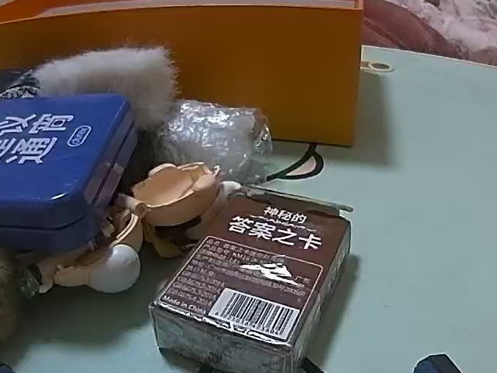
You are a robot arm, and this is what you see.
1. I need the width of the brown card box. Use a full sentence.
Width-wise, the brown card box comes in at 4.2 centimetres.
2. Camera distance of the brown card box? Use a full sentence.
The camera is separated from the brown card box by 12.7 centimetres.
